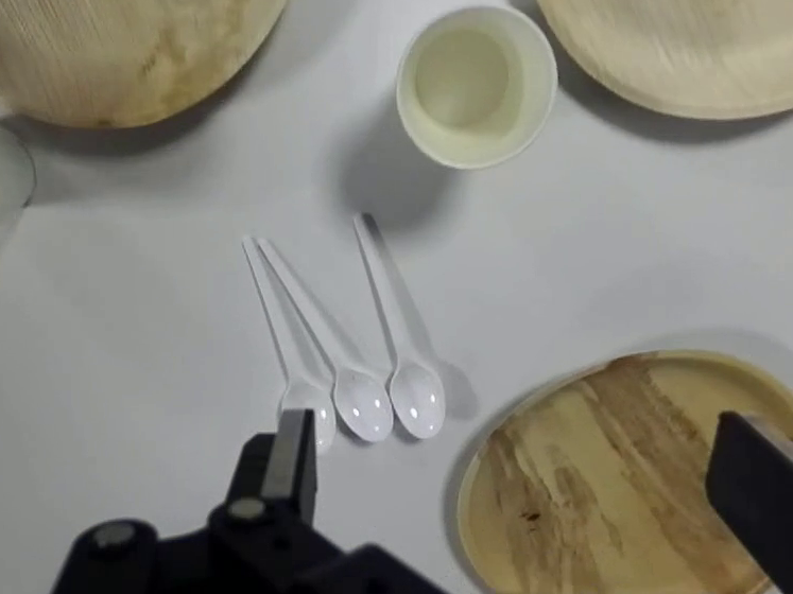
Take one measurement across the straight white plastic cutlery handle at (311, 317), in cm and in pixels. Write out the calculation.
Physical span ~ 9.8 cm
Endpoints: (259, 245), (345, 364)
Span in pixels = sqrt((345 - 259)**2 + (364 - 245)**2) = 147 px
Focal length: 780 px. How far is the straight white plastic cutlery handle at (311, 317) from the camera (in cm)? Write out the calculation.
Depth = focal length * physical span / span in pixels = 780 * 9.8 / 147 = 52.0 cm
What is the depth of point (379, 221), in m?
0.492
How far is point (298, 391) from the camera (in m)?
0.537
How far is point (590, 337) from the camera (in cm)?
52.2
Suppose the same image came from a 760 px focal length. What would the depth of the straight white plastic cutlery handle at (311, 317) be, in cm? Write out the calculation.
Depth = focal length * physical span / span in pixels = 760 * 9.8 / 147 = 50.7 cm
